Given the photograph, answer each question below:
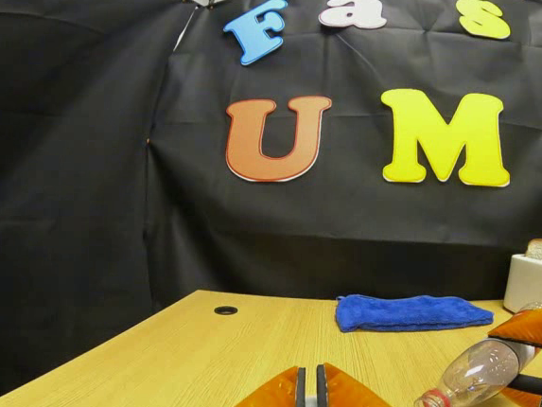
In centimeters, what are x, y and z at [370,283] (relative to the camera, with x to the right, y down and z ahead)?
(24.4, 22.2, 68.5)

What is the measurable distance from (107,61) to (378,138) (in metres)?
0.850

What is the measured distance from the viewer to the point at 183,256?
866 millimetres

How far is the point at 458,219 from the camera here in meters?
0.627

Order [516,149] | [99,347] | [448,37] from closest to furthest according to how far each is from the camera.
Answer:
[99,347] < [516,149] < [448,37]

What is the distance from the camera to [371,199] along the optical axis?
70.8cm

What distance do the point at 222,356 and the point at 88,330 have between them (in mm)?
501

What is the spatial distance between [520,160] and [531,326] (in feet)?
2.193

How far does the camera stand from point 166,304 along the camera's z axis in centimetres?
84.7

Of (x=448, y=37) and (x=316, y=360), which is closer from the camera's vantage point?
(x=316, y=360)

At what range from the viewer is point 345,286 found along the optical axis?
704 millimetres

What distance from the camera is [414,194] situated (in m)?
0.675

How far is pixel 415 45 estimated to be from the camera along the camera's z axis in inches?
28.66

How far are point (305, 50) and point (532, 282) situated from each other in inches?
38.23

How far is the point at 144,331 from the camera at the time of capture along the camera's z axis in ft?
1.496

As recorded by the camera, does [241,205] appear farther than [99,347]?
Yes

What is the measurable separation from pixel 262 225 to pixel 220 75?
616 mm

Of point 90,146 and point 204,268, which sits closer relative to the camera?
point 90,146

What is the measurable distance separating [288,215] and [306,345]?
1.320 ft

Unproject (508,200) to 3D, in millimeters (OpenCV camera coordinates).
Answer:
(595, -33, 587)

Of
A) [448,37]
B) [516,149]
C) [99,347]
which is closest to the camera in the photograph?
[99,347]

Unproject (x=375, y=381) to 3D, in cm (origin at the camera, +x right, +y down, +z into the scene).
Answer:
(13.1, 26.2, 30.7)

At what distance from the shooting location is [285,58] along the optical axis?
0.877 m
